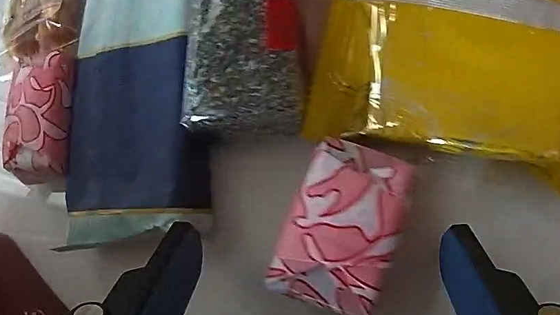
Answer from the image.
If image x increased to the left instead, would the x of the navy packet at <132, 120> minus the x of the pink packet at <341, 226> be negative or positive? positive
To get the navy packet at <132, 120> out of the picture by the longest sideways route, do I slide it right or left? right
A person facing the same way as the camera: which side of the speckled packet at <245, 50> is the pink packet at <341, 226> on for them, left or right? right
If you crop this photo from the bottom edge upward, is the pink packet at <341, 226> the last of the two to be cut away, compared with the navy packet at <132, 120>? no
